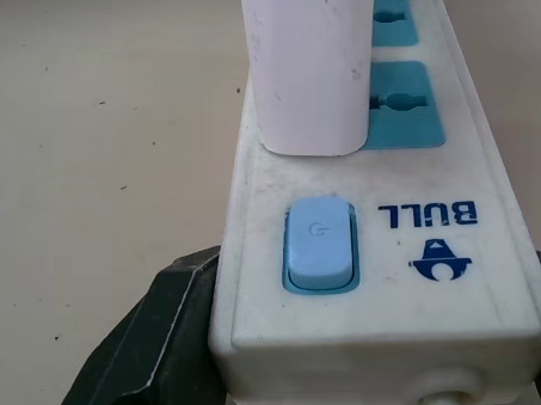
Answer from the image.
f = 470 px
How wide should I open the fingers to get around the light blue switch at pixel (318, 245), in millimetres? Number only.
12
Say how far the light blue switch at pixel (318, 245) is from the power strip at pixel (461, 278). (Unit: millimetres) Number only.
24
